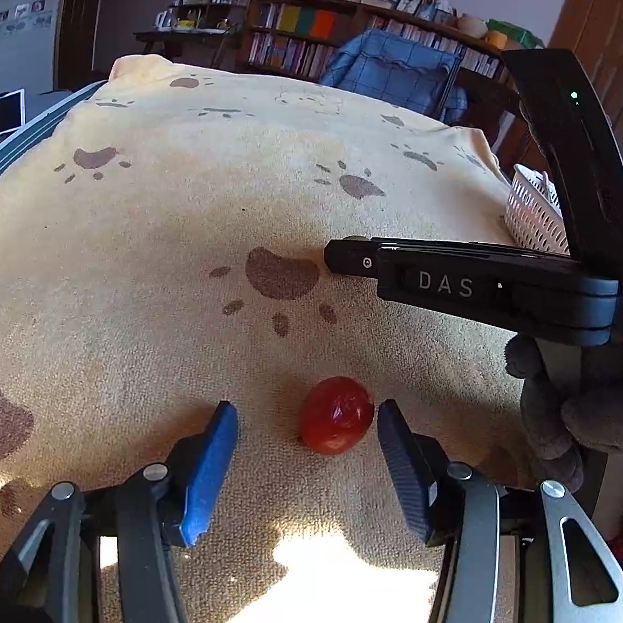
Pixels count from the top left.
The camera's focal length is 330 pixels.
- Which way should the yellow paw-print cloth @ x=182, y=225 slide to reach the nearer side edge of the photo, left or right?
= left
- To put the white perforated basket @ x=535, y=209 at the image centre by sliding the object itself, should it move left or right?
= left
